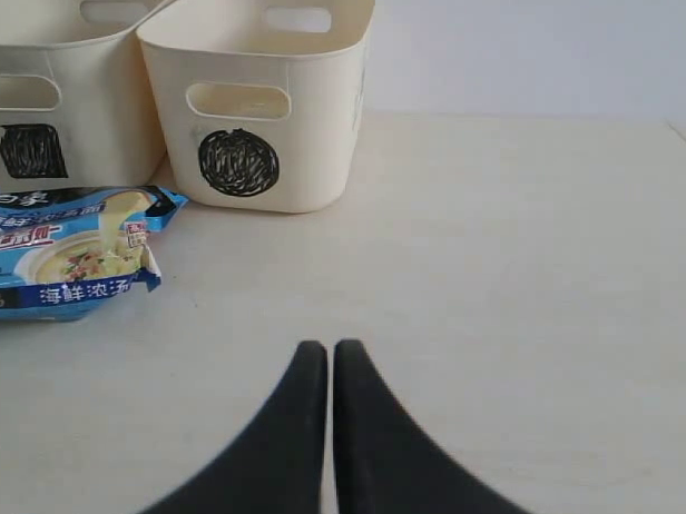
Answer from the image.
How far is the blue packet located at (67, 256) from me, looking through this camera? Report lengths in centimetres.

34.7 centimeters.

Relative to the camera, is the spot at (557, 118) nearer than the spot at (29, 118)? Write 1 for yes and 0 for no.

0

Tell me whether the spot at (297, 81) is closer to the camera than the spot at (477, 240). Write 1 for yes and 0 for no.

1

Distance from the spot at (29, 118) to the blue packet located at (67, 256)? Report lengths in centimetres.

14.1 centimeters.

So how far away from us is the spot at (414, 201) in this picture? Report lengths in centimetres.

50.1 centimeters.

